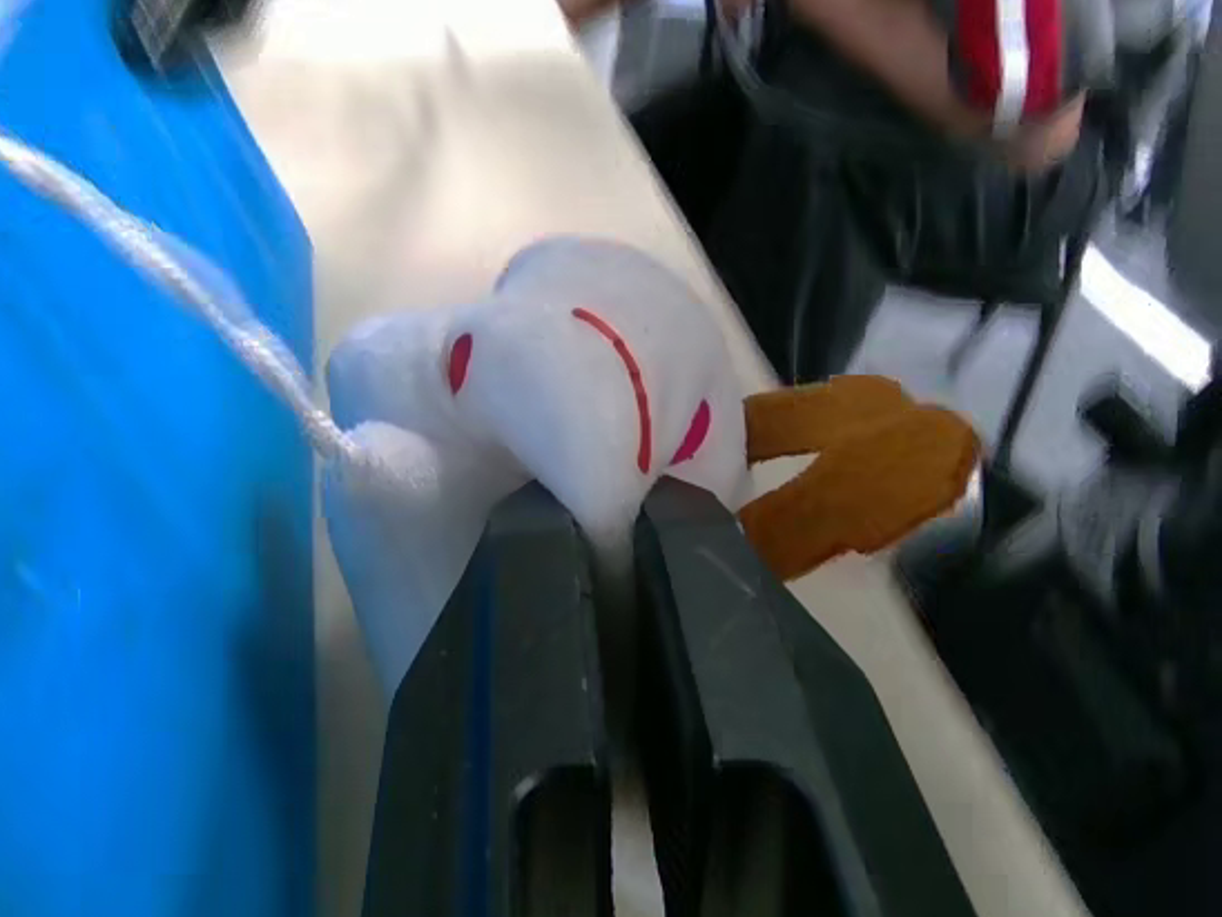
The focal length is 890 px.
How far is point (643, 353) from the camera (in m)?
0.090
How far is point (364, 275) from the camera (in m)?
0.238
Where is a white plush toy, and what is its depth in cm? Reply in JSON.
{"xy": [585, 382], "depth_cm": 8.3}
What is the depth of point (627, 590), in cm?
7.8
